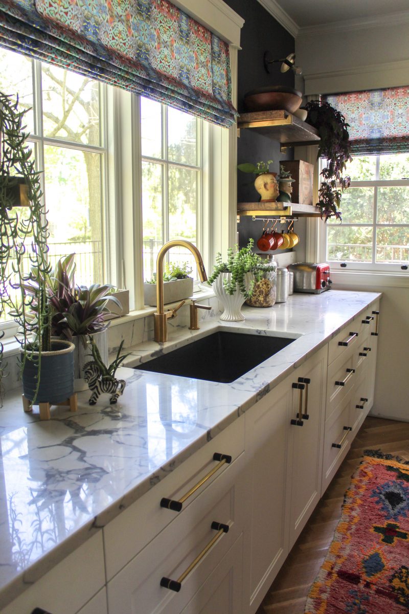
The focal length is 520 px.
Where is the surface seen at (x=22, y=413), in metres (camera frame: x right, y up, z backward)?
(-0.47, -0.28, -1.33)

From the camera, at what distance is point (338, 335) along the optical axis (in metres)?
2.50

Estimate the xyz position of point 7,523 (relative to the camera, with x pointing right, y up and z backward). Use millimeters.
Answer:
(-326, -358, -854)

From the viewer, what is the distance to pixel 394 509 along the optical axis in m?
2.60

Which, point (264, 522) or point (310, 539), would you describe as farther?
point (310, 539)

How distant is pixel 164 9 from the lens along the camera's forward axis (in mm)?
2053

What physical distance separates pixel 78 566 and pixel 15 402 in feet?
2.09

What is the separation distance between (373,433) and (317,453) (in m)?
1.38

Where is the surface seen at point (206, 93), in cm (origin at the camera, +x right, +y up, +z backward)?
(1, 99, -240)

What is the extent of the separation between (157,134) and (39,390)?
58.2 inches

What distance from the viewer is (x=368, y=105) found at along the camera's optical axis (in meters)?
3.68

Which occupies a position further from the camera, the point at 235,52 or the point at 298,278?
the point at 298,278

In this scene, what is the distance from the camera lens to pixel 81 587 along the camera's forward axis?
2.89 ft

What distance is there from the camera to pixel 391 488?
2791mm

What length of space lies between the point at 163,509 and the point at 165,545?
0.09 m

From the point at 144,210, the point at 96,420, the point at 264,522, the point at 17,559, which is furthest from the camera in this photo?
the point at 144,210

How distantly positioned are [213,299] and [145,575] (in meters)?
1.77

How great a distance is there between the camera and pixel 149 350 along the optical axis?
1.98 m

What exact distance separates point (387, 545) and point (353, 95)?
2.95 metres

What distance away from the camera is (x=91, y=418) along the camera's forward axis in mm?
1313

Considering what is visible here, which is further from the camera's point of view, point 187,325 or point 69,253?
point 187,325

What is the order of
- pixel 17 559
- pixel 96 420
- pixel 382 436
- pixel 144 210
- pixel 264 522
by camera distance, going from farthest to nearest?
1. pixel 382 436
2. pixel 144 210
3. pixel 264 522
4. pixel 96 420
5. pixel 17 559

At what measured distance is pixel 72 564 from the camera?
2.81 feet
